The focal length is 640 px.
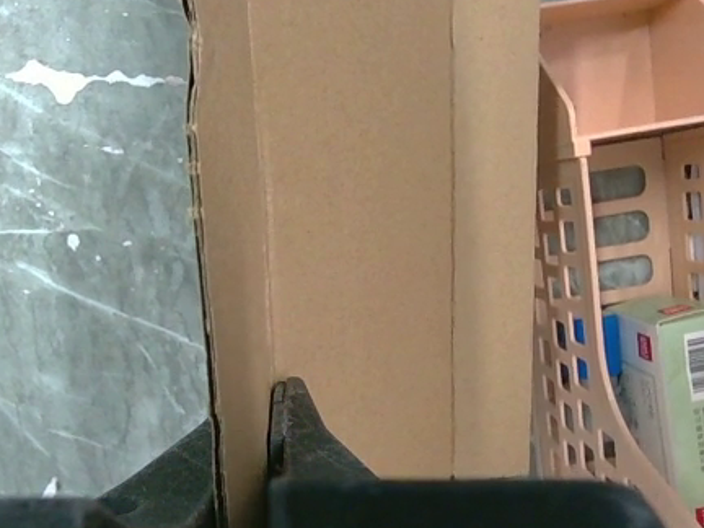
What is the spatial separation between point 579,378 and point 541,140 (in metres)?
0.108

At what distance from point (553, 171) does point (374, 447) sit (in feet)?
0.496

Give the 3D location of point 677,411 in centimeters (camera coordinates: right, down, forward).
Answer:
(15.0, 6.8, 30.3)

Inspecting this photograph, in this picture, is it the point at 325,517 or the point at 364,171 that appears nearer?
the point at 325,517

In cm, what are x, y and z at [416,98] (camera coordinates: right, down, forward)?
(1.9, -4.9, 19.9)

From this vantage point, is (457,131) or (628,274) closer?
(457,131)

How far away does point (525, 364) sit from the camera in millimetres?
220

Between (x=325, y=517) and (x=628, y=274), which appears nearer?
(x=325, y=517)

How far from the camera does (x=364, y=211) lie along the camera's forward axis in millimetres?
196

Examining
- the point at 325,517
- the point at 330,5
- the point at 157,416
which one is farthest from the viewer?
the point at 157,416

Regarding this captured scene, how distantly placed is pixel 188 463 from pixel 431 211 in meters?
0.130

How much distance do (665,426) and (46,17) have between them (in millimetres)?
363

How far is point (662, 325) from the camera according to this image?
30.1 cm

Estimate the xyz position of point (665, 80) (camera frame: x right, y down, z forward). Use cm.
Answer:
(15.5, -9.0, 33.6)

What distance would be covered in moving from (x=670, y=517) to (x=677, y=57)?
21.5cm

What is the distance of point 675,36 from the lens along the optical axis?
0.325 meters

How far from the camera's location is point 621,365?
0.334 m

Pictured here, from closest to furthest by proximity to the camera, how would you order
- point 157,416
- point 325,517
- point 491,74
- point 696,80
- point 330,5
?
point 325,517
point 330,5
point 491,74
point 696,80
point 157,416

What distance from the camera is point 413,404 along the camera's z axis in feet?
0.676

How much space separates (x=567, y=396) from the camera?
1.013 ft

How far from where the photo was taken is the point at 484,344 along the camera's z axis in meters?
0.215

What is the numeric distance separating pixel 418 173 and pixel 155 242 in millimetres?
184

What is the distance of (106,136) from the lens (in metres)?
0.328
